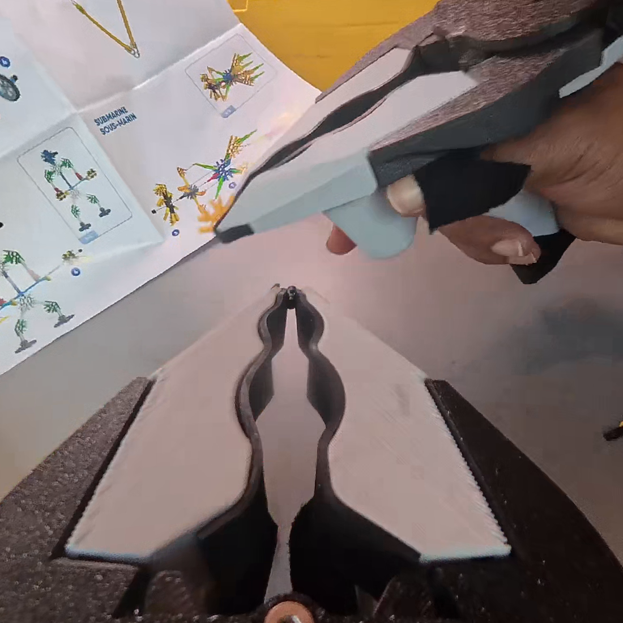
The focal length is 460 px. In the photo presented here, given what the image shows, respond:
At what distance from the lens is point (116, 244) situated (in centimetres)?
36.5

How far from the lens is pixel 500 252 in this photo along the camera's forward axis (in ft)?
0.69

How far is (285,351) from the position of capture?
0.28 metres

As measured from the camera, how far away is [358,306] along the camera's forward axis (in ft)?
0.95

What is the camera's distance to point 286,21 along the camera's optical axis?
430 millimetres

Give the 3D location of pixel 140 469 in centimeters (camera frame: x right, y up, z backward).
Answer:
(-2.9, -2.7, -7.4)

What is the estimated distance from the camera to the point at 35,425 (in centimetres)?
27.3

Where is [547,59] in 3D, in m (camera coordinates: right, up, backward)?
(0.069, 0.074, -0.142)

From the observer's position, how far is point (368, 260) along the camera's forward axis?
31.8 centimetres

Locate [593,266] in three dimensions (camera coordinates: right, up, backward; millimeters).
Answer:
(166, 25, -277)

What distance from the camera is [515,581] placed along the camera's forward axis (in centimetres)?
6.0

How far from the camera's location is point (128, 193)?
360 millimetres
